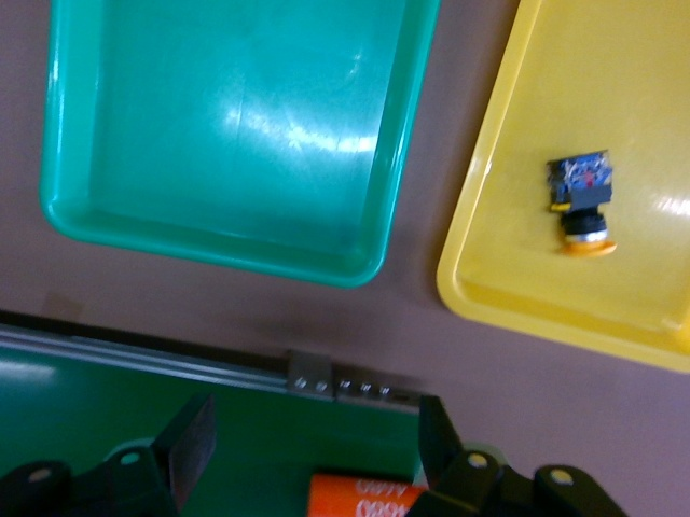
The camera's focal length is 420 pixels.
Which object has the greater depth, the spot at pixel [538, 371] or the spot at pixel [497, 49]?
spot at pixel [538, 371]
Work out how far the spot at pixel [101, 358] is from the spot at pixel [497, 49]. Use inches. Digits only.
14.2
camera to the spot at pixel [101, 358] distance pls
Use inches. Digits only.
10.9
Estimate the distance from the camera to the spot at pixel [228, 163]. Use inches. Digits only.
12.6
Distance of the spot at pixel [398, 168] from camera < 20 in? Return a boolean.
True
What's the depth to the spot at pixel [25, 259]? Use inches. Digits only.
12.9
depth from camera for the spot at pixel [297, 433]
Use inches. Digits only.
11.5
